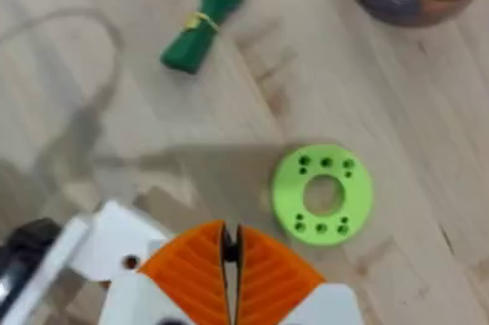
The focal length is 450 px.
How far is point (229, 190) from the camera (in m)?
0.404
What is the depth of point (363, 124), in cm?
40.4
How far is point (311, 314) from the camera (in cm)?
14.8
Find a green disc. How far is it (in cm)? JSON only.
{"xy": [315, 160], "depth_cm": 38.6}
